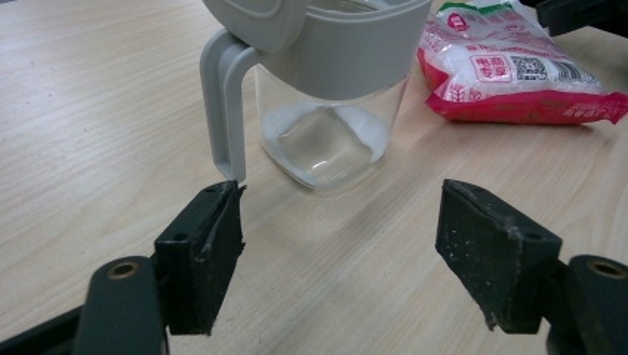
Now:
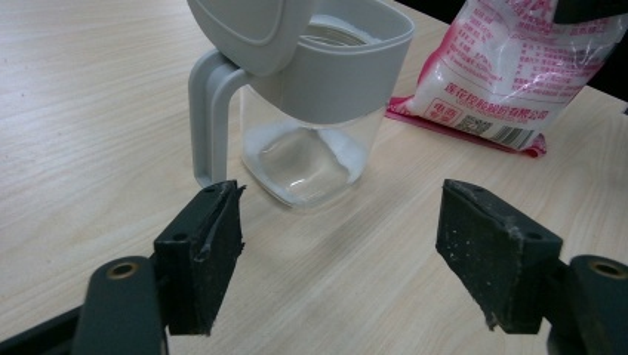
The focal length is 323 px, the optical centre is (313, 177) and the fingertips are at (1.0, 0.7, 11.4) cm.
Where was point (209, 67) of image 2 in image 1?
[219, 49]
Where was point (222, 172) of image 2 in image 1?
[241, 159]
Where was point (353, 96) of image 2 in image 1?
[369, 68]
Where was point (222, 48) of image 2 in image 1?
[230, 26]
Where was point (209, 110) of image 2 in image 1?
[222, 93]
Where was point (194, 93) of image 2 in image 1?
[207, 78]
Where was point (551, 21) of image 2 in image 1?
out of view
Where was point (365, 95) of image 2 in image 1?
[381, 66]
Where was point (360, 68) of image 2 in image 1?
[374, 37]
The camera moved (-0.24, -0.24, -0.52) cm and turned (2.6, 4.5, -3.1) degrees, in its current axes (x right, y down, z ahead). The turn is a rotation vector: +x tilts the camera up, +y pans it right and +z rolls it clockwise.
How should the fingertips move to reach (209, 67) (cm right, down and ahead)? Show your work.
In image 1: (219, 49)
Lens distortion: small
Corrected for the turn = (219, 49) rotated by (-2.6, -4.5, 3.1) degrees = (200, 57)
Disparity in y = 57 - 67 = -10 px
Pixels from centre = 57 - 177 = -120 px
Depth = (focal length * move down - pixels from centre * move ahead) / disparity = (323 * (-0.24) - (-120) * (-0.52)) / (-10) = (-77.52 - 62.4) / (-10) = -139.92 / (-10) = 14.0 cm
Right of the camera = (x - centre x) * depth / focal length = (209 - 313) * 14.0 / 323 = -4.5 cm
Down from the camera = (y - centre y) * depth / focal length = (67 - 177) * 14.0 / 323 = -4.8 cm
Offset = (right, down, depth) - fingertips = (-4.5, -4.8, 14.0) - (1.0, 0.7, 11.4) = (-5.5, -5.5, 2.6) cm
Between the fingers? no
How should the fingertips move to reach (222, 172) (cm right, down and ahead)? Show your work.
In image 1: (241, 159)
Lens distortion: small
Corrected for the turn = (241, 159) rotated by (-2.6, -4.5, 3.1) degrees = (215, 169)
Disparity in x = 215 - 222 = -7 px, too small to triangulate
Estimated depth ≈ 15.8 cm
Right of the camera = (x - centre x) * depth / focal length = (222 - 313) * 15.8 / 323 = -4.5 cm
Down from the camera = (y - centre y) * depth / focal length = (172 - 177) * 15.8 / 323 = -0.2 cm
Offset = (right, down, depth) - fingertips = (-4.5, -0.2, 15.8) - (1.0, 0.7, 11.4) = (-5.5, -0.9, 4.4) cm
Between the fingers? no
